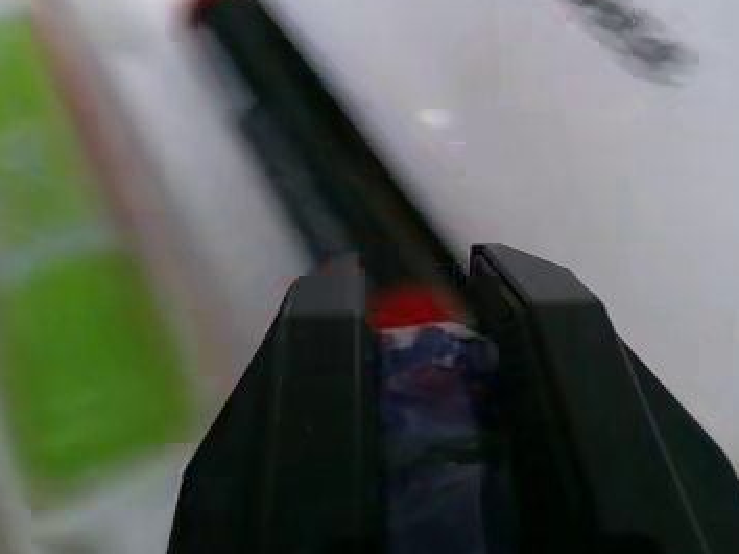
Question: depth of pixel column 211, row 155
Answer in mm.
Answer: I'd estimate 190 mm.

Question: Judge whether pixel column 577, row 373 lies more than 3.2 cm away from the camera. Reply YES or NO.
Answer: YES

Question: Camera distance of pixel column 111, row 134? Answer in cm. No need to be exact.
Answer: It's roughly 19 cm from the lens.

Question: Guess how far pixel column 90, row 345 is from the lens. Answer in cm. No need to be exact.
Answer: Depth: 16 cm.

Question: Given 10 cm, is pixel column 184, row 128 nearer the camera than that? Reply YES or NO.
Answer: NO

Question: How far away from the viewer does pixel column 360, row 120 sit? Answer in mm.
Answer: Roughly 178 mm from the viewpoint.

